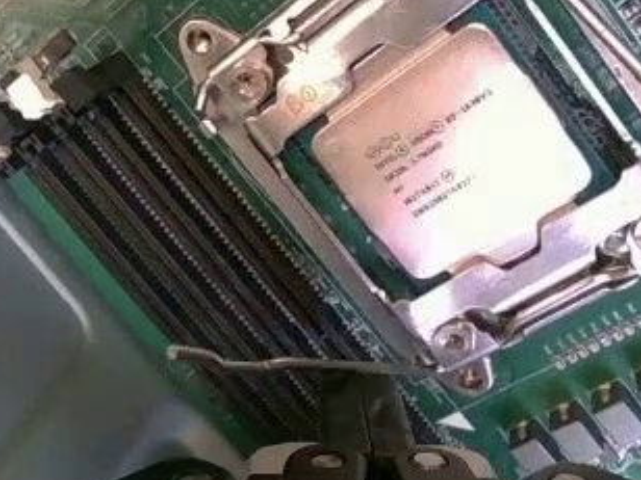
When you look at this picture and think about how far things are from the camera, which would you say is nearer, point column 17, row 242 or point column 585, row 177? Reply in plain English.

Between point column 17, row 242 and point column 585, row 177, the lens is nearest to point column 585, row 177.

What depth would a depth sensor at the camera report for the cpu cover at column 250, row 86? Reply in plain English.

The z-distance from the camera to the cpu cover at column 250, row 86 is 6.3 inches.

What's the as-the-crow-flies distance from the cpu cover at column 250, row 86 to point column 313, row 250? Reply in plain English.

In the real scene, the cpu cover at column 250, row 86 and point column 313, row 250 are separated by 1.5 inches, point to point.

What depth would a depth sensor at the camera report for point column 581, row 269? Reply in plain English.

The distance from the camera to point column 581, row 269 is 6.5 inches.

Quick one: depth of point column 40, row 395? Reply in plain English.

Point column 40, row 395 has a depth from the camera of 6.8 inches.

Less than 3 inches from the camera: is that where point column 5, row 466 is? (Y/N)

N

